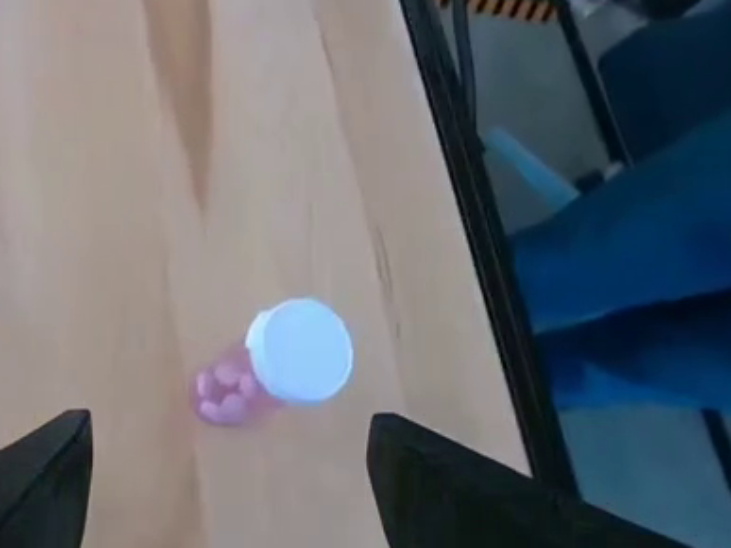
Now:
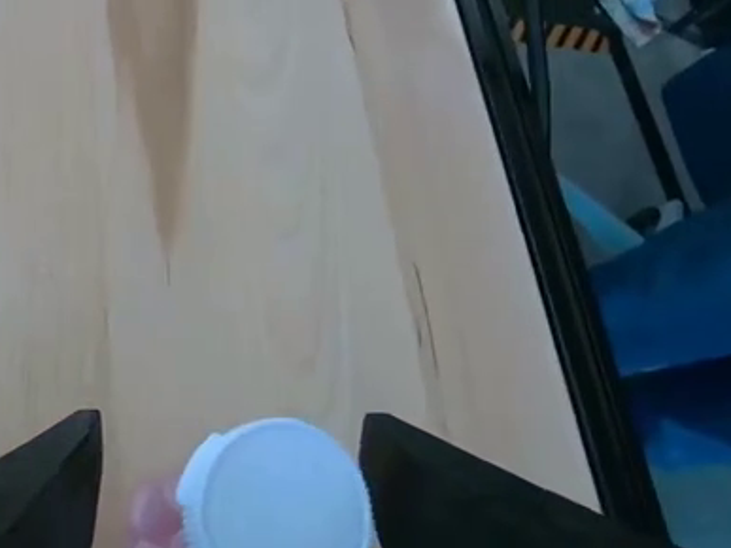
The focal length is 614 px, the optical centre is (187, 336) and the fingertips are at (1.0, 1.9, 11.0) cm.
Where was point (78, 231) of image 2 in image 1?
[140, 199]
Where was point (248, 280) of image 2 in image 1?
[259, 234]
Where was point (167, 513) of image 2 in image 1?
[218, 384]
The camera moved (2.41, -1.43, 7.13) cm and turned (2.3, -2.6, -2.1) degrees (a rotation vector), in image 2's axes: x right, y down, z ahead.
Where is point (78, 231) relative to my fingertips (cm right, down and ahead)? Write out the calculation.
In image 1: (140, 199)
Lens distortion: small
Without the rotation = (140, 199) rotated by (-2.3, 2.6, 2.1) degrees = (173, 224)
Shift in x = 173 − 78 = 95 px
Pixels from centre = 173 − 187 = -14 px
Depth = (focal length × move right − pixels from centre × move ahead) / shift = (614 × 2.41 − (-14) × 7.13) / 95 = (1479.74 − (-99.82)) / 95 = 1579.56 / 95 = 16.6 cm
Right of the camera = (x − centre x) × depth / focal length = (78 − 187) × 16.6 / 614 = -2.9 cm
Down from the camera = (y − centre y) × depth / focal length = (231 − 336) × 16.6 / 614 = -2.8 cm
From the fingertips = (right, down, depth) − fingertips = (-2.9, -2.8, 16.6) − (1.0, 1.9, 11.0) = (-3.9, -4.7, 5.6) cm
Is that point where the fingertips would close? no
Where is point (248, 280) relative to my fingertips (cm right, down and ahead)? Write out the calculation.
In image 1: (259, 234)
Lens distortion: small
Without the rotation = (259, 234) rotated by (-2.3, 2.6, 2.1) degrees = (290, 262)
Shift in x = 290 − 248 = 42 px
Pixels from centre = 290 − 187 = 103 px
Depth = (focal length × move right − pixels from centre × move ahead) / shift = (614 × 2.41 − 103 × 7.13) / 42 = (1479.74 − 734.39) / 42 = 745.35 / 42 = 17.7 cm
Right of the camera = (x − centre x) × depth / focal length = (248 − 187) × 17.7 / 614 = 1.8 cm
Down from the camera = (y − centre y) × depth / focal length = (280 − 336) × 17.7 / 614 = -1.6 cm
From the fingertips = (right, down, depth) − fingertips = (1.8, -1.6, 17.7) − (1.0, 1.9, 11.0) = (0.8, -3.5, 6.7) cm
Is that point where the fingertips would close? no
